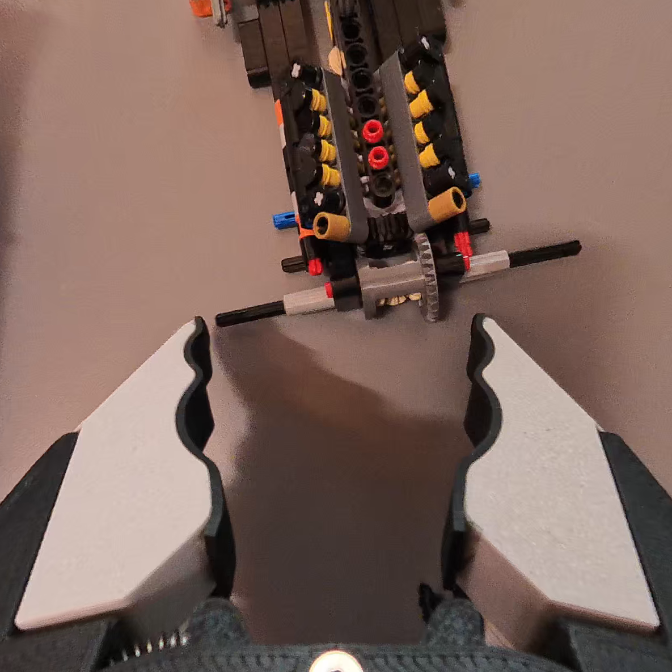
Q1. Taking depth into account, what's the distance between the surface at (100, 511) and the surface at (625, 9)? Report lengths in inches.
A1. 9.4

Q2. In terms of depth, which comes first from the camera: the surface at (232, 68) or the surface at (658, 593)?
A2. surface at (658, 593)

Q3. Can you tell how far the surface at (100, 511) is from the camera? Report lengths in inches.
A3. 2.8

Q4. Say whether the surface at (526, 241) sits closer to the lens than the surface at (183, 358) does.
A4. no

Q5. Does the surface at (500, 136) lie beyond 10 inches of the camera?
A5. no

